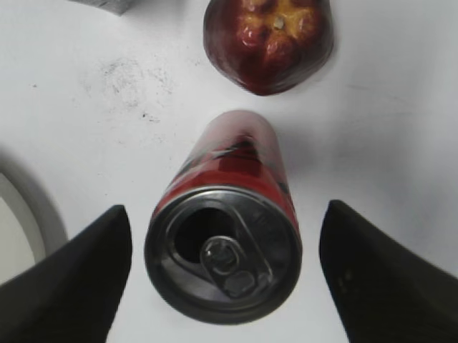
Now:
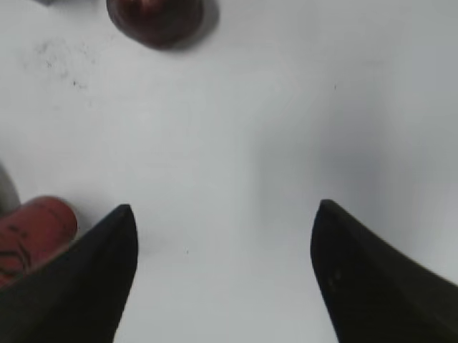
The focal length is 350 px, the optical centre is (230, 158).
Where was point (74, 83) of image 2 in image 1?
[144, 115]
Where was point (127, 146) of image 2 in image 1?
hidden
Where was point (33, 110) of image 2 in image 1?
[92, 141]
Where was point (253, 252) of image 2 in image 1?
[329, 329]
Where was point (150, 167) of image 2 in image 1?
hidden
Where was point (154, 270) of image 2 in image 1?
[211, 331]
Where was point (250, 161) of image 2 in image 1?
hidden
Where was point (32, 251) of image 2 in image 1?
hidden
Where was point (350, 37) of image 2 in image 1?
out of view
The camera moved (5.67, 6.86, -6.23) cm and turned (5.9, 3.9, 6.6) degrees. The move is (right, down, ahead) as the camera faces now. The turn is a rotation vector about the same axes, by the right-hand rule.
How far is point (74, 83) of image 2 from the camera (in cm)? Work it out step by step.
Match in image 1: (144, 115)
Lens distortion: small
With the camera's turn undone = (144, 115) rotated by (-5.9, -3.9, -6.6) degrees = (117, 162)
Parallax in y = 162 - 83 = 79 px
Pixels from centre = 162 - 158 = 4 px
Depth = (focal length * move down - pixels from centre * move ahead) / parallax = (350 * 6.86 - 4 * (-6.23)) / 79 = (2401 - (-24.92)) / 79 = 2425.92 / 79 = 30.7 cm
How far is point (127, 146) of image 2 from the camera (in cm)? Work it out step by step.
Match in image 1: hidden, so can't triangulate
Depth ~ 32.0 cm
